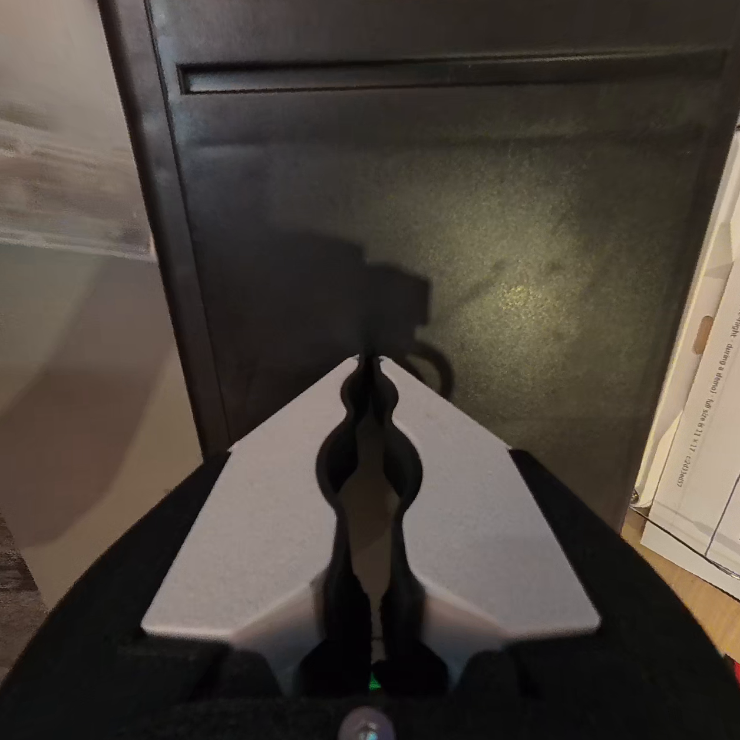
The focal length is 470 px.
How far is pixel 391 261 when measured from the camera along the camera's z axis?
0.468 feet

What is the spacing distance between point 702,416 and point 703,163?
15.7 centimetres

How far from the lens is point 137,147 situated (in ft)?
0.438

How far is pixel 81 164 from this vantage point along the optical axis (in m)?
0.289

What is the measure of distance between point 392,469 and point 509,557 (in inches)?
1.57

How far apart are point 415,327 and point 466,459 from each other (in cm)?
6.6

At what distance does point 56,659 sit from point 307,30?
0.447 feet

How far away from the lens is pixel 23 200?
27.2 cm

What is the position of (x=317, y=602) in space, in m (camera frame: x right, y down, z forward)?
(-0.008, 0.034, 0.067)

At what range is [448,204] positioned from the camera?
0.136 m

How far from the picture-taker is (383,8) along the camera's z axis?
12.0cm

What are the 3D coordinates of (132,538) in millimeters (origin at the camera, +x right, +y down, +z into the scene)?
(-38, 28, 75)

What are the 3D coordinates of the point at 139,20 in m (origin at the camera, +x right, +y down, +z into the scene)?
(-0.054, -0.082, 0.121)

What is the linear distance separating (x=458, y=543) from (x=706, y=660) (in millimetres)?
34

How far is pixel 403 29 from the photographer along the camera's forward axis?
122mm

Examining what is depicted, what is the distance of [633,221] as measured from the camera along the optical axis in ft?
0.457

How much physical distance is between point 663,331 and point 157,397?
372 mm

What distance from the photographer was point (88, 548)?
47.1cm
